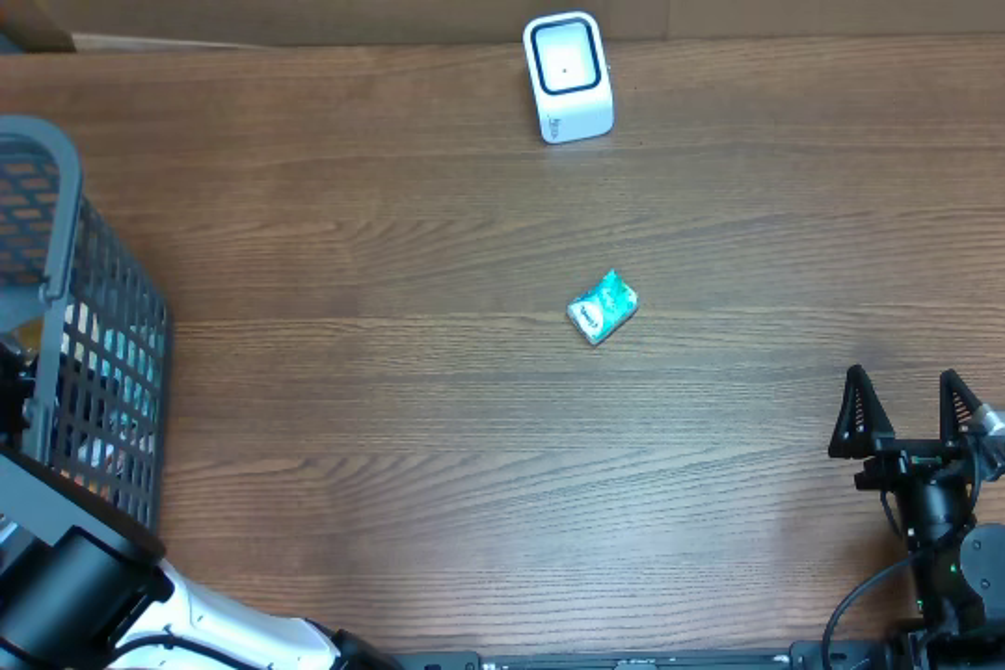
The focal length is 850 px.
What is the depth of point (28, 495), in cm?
46.5
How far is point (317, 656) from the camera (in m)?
0.650
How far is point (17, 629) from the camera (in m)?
0.461
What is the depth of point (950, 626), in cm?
62.7
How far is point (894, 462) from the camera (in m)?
0.678
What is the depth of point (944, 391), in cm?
76.8
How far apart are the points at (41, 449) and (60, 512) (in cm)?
37.6
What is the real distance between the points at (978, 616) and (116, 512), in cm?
57.0
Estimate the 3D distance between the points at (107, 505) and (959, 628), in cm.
58.1
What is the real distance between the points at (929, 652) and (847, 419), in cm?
19.3
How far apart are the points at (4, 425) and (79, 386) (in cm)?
9.6
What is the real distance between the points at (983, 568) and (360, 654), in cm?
48.6
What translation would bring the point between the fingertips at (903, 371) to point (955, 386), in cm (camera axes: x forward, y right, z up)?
0.1, 4.7, -1.3
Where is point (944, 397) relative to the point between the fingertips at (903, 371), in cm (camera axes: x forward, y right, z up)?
1.5, 4.2, -2.4
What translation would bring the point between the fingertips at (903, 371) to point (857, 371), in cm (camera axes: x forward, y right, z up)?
-2.1, -4.8, 0.1
